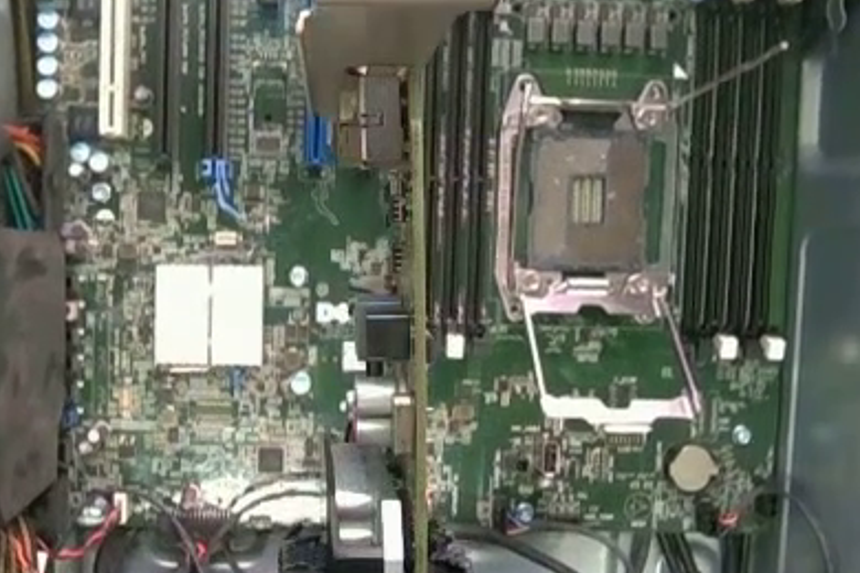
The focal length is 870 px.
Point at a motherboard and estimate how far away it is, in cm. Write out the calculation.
Pixel: (611, 106)
Edge pixels: (66, 150), (789, 165)
Span in the image = √((789 − 66)² + (165 − 150)²) = 723 px
Actual span ≈ 30.4 cm
Distance = focal length × actual span / span in the image = 870 × 30.4 / 723 = 36.6 cm
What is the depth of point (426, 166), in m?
0.36
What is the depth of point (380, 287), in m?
0.37
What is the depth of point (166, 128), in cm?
35.2
